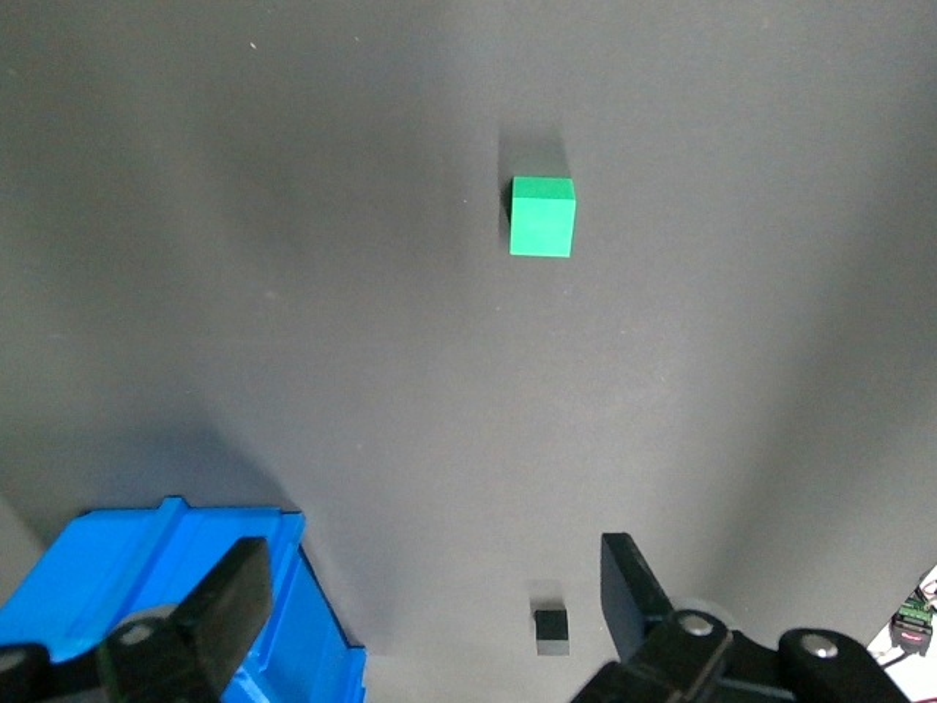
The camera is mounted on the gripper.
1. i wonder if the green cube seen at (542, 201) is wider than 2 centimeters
yes
